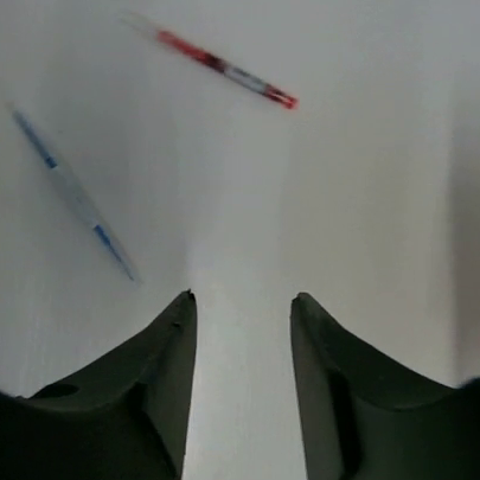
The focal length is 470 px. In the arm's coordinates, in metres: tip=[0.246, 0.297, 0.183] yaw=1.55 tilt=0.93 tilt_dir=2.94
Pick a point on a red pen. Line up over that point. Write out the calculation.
Red pen: pixel (133, 19)
Spot straight below the gripper: (180, 281)
Error right in the image ~ -0.036 m
Error up in the image ~ 0.190 m
Image right, in the arm's axes = (cos(yaw), sin(yaw)) = (cos(1.55), sin(1.55)) = (0.021, 1.000)
Image up, in the arm's axes = (-sin(yaw), cos(yaw)) = (-1.000, 0.021)
Move = error right * image right + error up * image up = -0.036 * (0.021, 1.000) + 0.190 * (-1.000, 0.021) = (-0.191, -0.032) m
New position = tip + move = (0.246, 0.297) + (-0.191, -0.032) = (0.055, 0.265) m
Distance to move = sqrt((-0.191)**2 + (-0.032)**2) = 0.194 m
Lined up before moving (within 0.02 m)? 0.194 >= 0.02, so no
